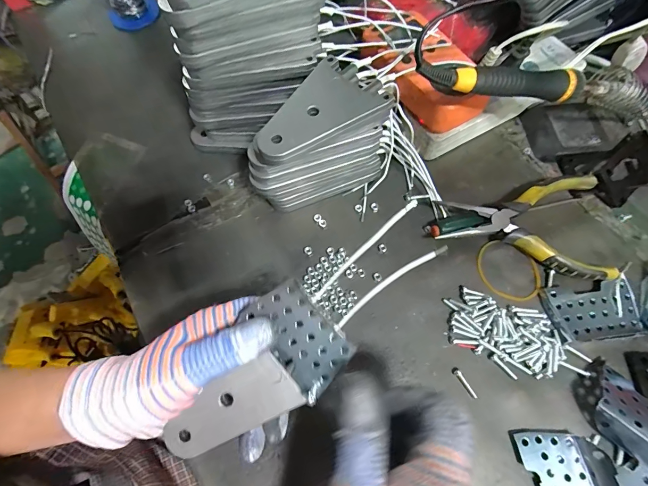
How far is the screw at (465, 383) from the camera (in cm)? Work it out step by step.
Edges: (453, 367), (477, 398)
Actual span across the view ≈ 3.0 cm
Span in the image = sqrt((477 - 453)^2 + (398 - 367)^2) = 39 px
Focal length ≈ 350 px
Depth = focal length * actual span / span in the image = 350 * 3.0 / 39 = 26.9 cm
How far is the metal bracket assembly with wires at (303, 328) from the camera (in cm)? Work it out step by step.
Edges: (414, 198), (191, 458)
Actual span across the view ≈ 22.1 cm
Span in the image = sqrt((414 - 191)^2 + (458 - 198)^2) = 343 px
Depth = focal length * actual span / span in the image = 350 * 22.1 / 343 = 22.6 cm
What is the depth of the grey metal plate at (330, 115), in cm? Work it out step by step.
Edges: (347, 74), (268, 163)
Actual span across the view ≈ 8.9 cm
Span in the image = sqrt((347 - 268)^2 + (163 - 74)^2) = 119 px
Depth = focal length * actual span / span in the image = 350 * 8.9 / 119 = 26.2 cm
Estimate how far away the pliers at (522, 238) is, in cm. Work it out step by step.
Edges: (436, 202), (623, 270)
Actual span across the view ≈ 17.7 cm
Span in the image = sqrt((623 - 436)^2 + (270 - 202)^2) = 199 px
Depth = focal length * actual span / span in the image = 350 * 17.7 / 199 = 31.1 cm
